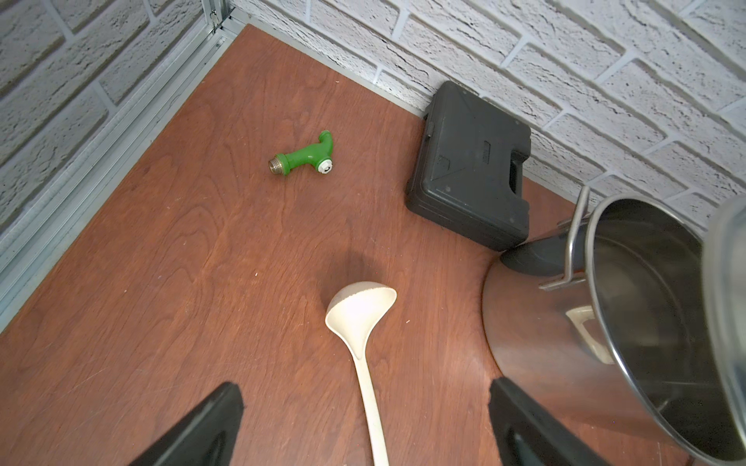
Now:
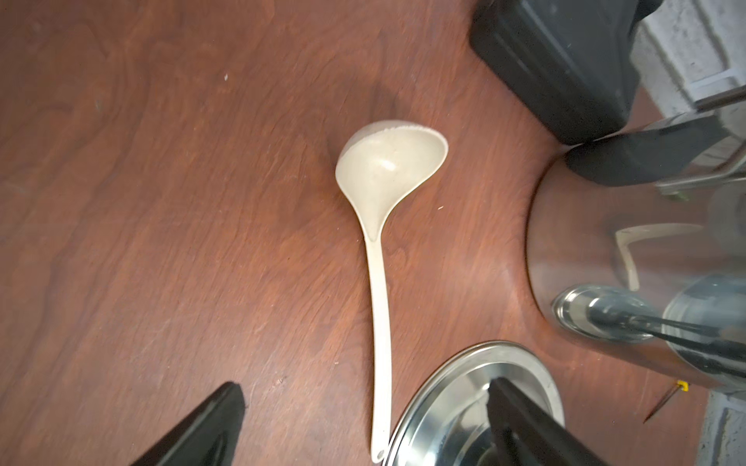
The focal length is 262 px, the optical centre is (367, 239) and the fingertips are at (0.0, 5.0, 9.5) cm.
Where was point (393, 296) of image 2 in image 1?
[382, 399]
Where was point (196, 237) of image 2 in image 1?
[240, 381]
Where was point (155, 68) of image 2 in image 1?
[217, 281]
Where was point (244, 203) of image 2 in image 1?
[270, 350]
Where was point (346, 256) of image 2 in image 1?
[342, 373]
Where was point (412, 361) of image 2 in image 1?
[407, 455]
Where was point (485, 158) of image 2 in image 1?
[435, 277]
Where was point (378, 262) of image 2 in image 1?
[365, 375]
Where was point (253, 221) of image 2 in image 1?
[276, 361]
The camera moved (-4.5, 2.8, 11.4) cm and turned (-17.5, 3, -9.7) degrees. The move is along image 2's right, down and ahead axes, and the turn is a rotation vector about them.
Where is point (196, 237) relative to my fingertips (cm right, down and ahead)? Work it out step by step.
In image 1: (240, 381)
Lens distortion: small, but non-square pixels can throw off triangulation
Depth by eye: about 18.1 cm
Right of the camera = (x - centre x) * depth / focal length = (196 - 367) * 18.1 / 262 = -11.8 cm
Down from the camera = (y - centre y) * depth / focal length = (237 - 239) * 18.1 / 262 = -0.1 cm
From the fingertips = (right, down, depth) - fingertips = (-11.8, -0.1, 18.1) - (0.0, 5.0, 9.5) = (-11.8, -5.1, 8.6) cm
Is that point where the fingertips would close? no
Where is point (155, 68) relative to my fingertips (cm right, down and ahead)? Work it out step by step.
In image 1: (217, 281)
Lens distortion: small, but non-square pixels can throw off triangulation
Depth by eye: about 17.1 cm
Right of the camera: about -13.9 cm
Down from the camera: about -10.5 cm
From the fingertips = (right, down, depth) - fingertips = (-13.9, -10.5, 17.1) - (0.0, 5.0, 9.5) = (-13.9, -15.5, 7.6) cm
Is that point where the fingertips would close? no
